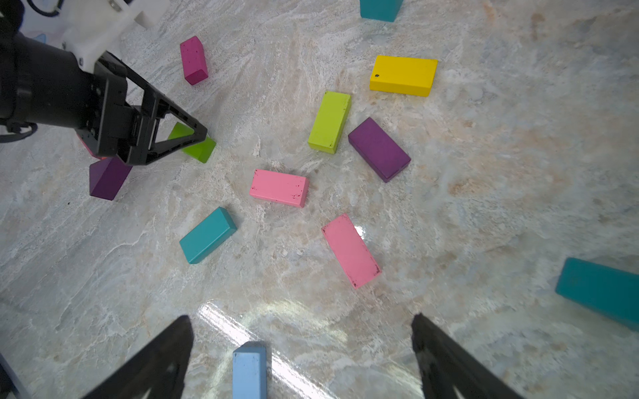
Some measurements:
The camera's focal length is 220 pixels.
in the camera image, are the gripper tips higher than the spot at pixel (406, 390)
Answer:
Yes
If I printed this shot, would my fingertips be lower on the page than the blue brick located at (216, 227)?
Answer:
Yes
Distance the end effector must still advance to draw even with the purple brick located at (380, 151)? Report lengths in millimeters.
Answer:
About 155 mm
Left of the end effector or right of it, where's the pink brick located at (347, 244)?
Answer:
Right
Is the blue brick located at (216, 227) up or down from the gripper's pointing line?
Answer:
Down
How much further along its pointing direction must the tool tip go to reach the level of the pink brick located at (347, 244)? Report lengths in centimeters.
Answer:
About 10.7 cm
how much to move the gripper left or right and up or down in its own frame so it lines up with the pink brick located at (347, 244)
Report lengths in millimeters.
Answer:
Right: 37 mm / down: 40 mm
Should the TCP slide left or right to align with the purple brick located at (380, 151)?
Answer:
Right
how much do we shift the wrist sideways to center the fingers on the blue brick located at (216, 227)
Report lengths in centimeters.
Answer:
Left: 9.9 cm
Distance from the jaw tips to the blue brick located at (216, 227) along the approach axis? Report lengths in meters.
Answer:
About 0.144 m
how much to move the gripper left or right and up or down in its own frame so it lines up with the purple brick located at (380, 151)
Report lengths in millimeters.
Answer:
Right: 72 mm / up: 29 mm
